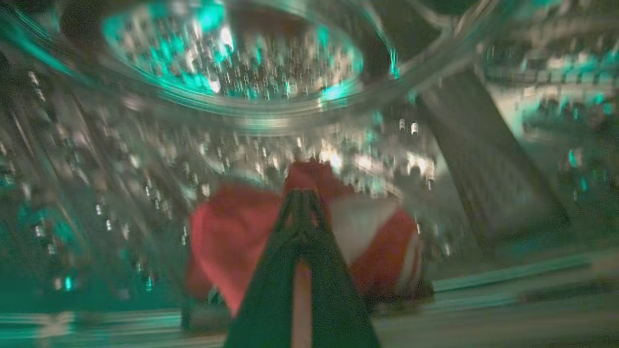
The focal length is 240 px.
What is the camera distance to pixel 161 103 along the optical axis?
11.61 inches

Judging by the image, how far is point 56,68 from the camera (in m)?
0.23

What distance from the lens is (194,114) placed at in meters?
0.31

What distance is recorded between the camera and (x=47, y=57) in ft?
0.74

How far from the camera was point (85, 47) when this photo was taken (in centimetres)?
24.0

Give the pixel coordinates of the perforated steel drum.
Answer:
[231, 53]

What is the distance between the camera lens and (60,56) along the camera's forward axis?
0.766 ft

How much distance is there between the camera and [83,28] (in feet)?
0.74

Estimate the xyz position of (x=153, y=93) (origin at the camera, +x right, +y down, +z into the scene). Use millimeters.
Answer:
(-190, -92, 291)

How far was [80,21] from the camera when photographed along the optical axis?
0.724ft
